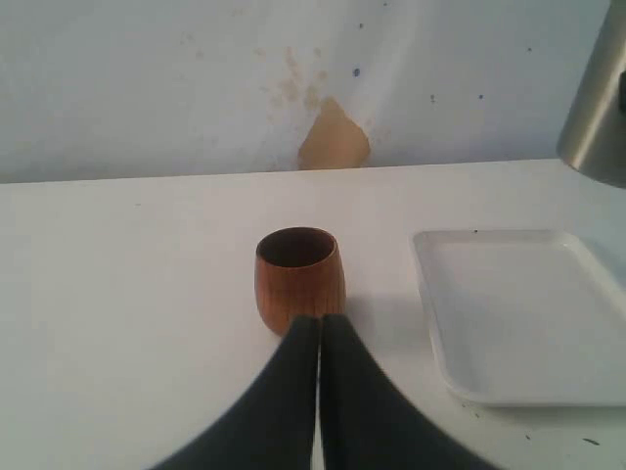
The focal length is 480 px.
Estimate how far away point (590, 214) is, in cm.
58.0
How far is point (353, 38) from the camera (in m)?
0.701
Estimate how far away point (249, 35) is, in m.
0.698
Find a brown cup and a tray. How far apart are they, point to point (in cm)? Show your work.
Brown cup: pixel (300, 276), depth ≈ 36.0 cm
Tray: pixel (519, 314), depth ≈ 42.2 cm
Offset across the image ≈ 19.4 cm
Depth offset = 42.2 - 36.0 = 6.2 cm
Distance = √(offset across the image² + depth offset²) = √(19.4² + 6.2²) = 20.4 cm
